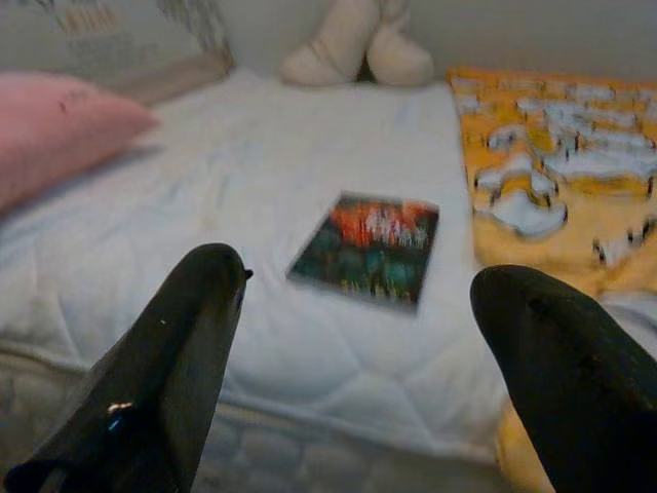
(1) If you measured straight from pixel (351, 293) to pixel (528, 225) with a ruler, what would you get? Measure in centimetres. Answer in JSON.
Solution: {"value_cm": 24.3}
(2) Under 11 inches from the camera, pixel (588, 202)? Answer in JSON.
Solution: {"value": false}
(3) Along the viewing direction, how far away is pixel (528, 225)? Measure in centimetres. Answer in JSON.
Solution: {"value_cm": 50.5}
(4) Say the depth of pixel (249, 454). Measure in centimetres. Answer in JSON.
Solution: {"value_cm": 41.6}
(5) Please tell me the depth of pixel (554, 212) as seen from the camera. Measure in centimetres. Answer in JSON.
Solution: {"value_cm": 54.1}
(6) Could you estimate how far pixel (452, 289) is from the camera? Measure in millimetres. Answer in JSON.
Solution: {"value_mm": 428}
